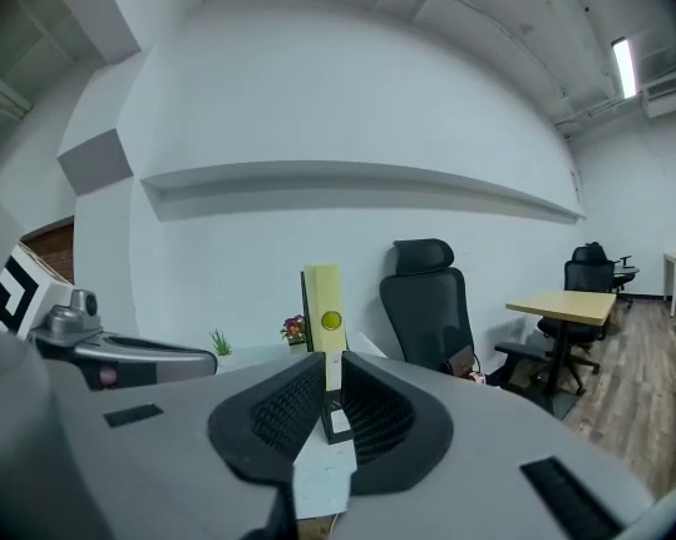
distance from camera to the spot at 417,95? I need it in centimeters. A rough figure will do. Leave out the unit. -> 78
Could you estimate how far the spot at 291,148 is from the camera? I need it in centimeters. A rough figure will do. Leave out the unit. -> 64
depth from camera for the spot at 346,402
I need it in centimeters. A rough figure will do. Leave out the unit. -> 10
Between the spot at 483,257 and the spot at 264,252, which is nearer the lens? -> spot at 264,252
